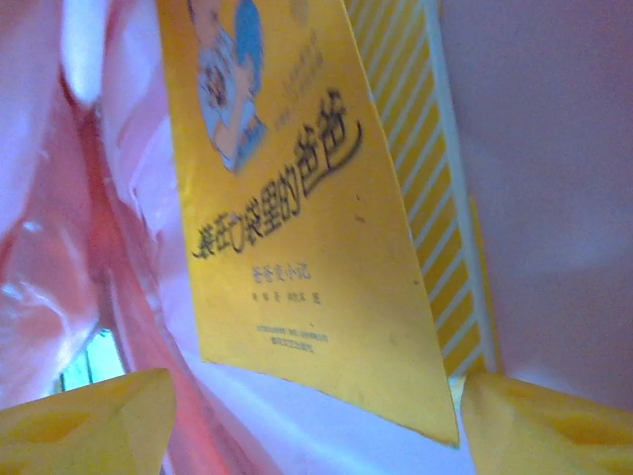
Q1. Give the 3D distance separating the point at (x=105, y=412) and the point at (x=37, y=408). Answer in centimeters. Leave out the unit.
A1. 1.4

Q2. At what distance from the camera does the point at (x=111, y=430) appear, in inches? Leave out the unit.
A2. 2.7

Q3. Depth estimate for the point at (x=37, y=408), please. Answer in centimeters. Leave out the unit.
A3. 7.1

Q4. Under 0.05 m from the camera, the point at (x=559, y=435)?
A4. No

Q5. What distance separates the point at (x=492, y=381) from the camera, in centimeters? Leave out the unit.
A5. 8.3

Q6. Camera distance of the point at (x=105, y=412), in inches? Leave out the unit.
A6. 2.7

